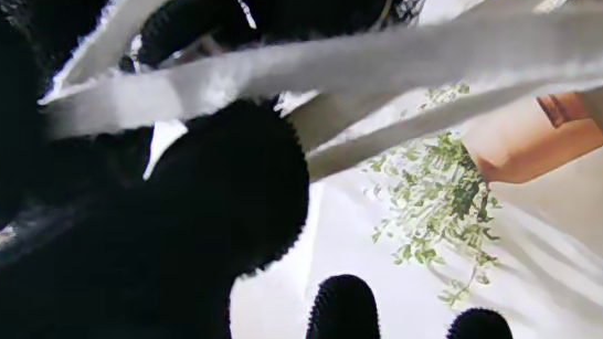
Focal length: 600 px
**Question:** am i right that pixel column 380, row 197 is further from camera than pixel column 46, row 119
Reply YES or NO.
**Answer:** YES

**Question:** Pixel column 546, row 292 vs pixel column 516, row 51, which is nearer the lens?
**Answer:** Pixel column 516, row 51

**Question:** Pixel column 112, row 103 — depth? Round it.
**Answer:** 10 cm

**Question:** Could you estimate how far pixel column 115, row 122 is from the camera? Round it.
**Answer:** 10 cm

